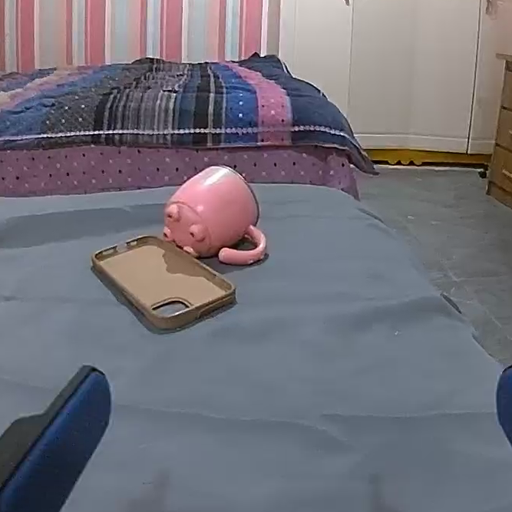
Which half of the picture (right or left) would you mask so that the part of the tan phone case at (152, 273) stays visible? right
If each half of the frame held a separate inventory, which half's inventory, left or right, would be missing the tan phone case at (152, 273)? right
